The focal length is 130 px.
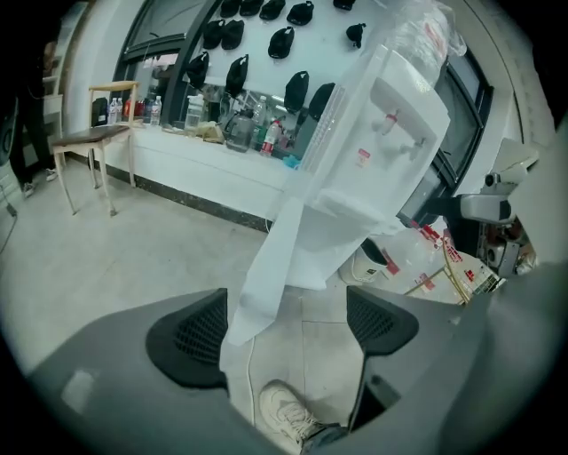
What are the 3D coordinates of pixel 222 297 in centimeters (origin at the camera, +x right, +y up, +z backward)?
(-4.5, -4.9, -7.8)

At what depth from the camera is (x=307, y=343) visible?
0.41 metres

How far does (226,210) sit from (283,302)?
0.56m

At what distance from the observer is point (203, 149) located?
53.8 cm

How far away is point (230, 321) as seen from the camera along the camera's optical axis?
38.2 cm

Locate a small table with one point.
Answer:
[93,138]

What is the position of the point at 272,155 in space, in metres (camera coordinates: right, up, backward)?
(-0.107, 0.459, -0.819)

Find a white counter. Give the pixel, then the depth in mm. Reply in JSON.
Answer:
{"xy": [177, 158], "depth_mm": 547}

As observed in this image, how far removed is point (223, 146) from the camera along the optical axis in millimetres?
611

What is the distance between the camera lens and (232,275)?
51.6 centimetres

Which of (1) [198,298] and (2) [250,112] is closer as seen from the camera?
(1) [198,298]

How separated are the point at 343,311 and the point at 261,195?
71.7 centimetres

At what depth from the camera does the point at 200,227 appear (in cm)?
63.3

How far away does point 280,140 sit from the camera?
0.76m

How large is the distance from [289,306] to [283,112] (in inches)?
43.31

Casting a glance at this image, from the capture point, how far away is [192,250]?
52.4cm

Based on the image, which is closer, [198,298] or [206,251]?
[198,298]

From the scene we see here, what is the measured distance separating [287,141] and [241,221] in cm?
58.1

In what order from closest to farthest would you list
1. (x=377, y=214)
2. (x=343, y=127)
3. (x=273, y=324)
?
(x=343, y=127), (x=377, y=214), (x=273, y=324)
